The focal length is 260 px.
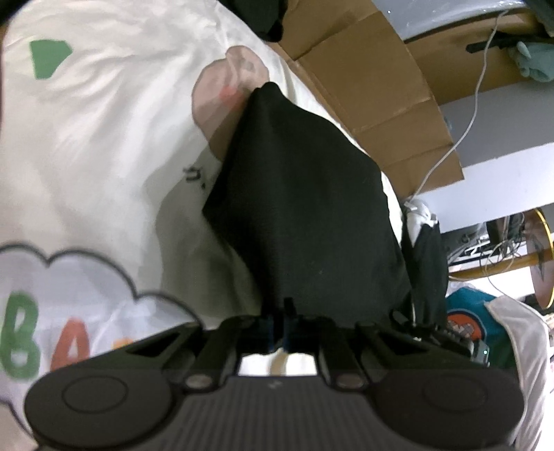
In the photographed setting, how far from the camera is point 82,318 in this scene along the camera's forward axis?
10.2 centimetres

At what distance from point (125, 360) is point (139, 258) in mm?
90

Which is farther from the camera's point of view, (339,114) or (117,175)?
(339,114)

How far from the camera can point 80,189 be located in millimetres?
116

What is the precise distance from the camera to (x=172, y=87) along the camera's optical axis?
18.1cm

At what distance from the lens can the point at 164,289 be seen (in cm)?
14.9

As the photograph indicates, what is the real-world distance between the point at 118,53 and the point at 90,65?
1.27 inches

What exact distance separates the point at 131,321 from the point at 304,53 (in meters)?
0.527

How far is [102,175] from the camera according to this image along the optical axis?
13.0 centimetres

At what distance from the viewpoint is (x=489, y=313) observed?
1.595ft

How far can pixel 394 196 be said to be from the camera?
533mm

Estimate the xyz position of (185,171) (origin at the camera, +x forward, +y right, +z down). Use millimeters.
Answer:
(180, -68, -54)

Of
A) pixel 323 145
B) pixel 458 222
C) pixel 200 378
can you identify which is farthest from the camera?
pixel 458 222

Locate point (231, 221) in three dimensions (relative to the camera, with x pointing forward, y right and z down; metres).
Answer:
(0.179, -0.031, -0.015)

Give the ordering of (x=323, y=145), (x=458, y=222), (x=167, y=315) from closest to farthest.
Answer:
(x=167, y=315)
(x=323, y=145)
(x=458, y=222)

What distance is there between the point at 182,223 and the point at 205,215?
20 mm

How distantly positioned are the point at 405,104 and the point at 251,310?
49.4 cm

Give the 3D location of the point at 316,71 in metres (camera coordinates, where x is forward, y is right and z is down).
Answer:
(0.429, 0.083, -0.346)

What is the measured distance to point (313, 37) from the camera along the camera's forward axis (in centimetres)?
37.5

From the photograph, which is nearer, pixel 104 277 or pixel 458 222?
pixel 104 277

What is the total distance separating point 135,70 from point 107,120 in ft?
0.201

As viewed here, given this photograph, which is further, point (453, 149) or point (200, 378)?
point (453, 149)

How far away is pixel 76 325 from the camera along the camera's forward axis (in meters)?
0.099
